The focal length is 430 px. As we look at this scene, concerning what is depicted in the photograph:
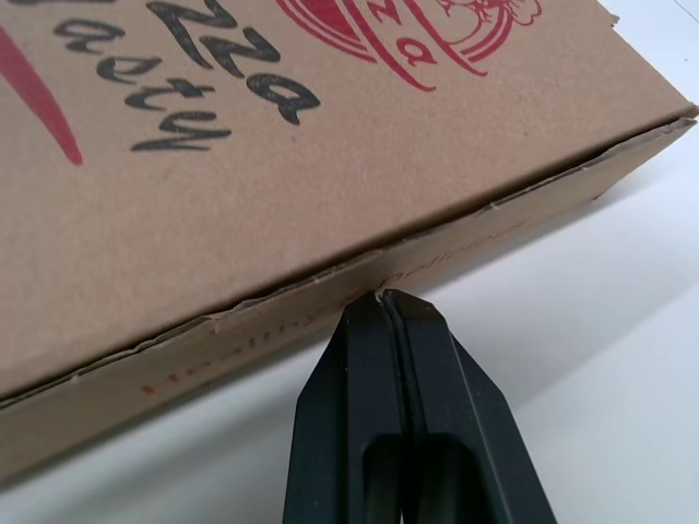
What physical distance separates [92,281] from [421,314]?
5.2cm

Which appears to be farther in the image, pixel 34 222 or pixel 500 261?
pixel 500 261

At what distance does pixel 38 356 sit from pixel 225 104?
0.051 meters

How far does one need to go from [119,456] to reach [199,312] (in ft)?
0.190

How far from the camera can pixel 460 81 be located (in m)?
0.096

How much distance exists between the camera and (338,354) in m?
0.070

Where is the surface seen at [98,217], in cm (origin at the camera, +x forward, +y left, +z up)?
(6.6, 3.9, 0.7)

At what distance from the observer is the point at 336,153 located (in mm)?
79

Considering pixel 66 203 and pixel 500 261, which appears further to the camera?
pixel 500 261

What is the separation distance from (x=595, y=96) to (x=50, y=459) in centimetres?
15.0

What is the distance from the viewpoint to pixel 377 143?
0.082m

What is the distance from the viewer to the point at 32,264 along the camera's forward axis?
6.2 cm

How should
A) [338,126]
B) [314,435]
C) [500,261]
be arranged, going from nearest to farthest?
1. [314,435]
2. [338,126]
3. [500,261]

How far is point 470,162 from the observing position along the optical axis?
85 mm

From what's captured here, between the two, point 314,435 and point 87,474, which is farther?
point 87,474

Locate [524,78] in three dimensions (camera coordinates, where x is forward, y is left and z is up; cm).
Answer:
(10.1, -4.2, 4.4)

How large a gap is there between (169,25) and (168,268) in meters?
0.052

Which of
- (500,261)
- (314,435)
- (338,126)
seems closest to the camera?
(314,435)

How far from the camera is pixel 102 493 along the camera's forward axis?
93mm

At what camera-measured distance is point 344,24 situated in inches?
3.81

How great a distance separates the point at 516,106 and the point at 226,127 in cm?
6.3

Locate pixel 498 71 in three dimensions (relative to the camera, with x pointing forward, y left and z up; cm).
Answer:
(10.0, -3.5, 4.5)

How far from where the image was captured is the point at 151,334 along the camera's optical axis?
0.062 m
